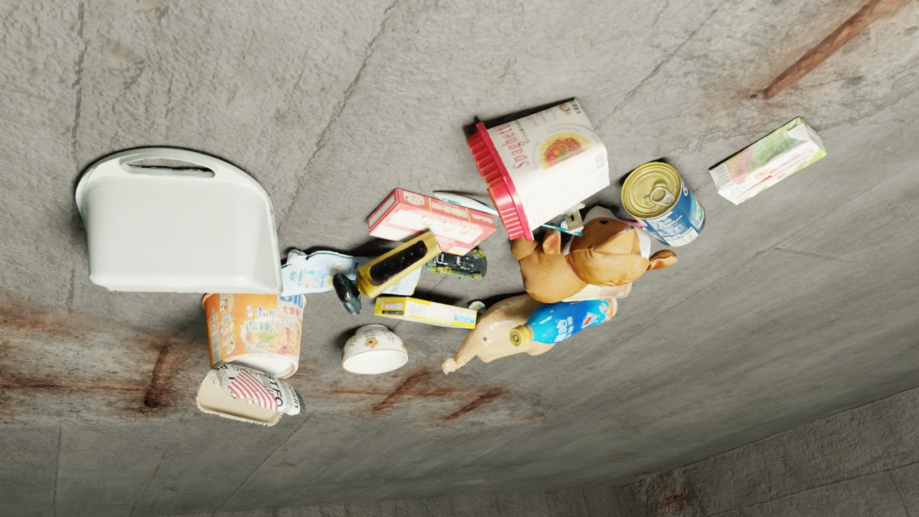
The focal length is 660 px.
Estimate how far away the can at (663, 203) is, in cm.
84.5
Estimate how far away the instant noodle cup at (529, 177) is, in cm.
70.7
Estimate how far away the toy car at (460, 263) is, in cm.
92.9
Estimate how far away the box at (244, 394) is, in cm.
93.1
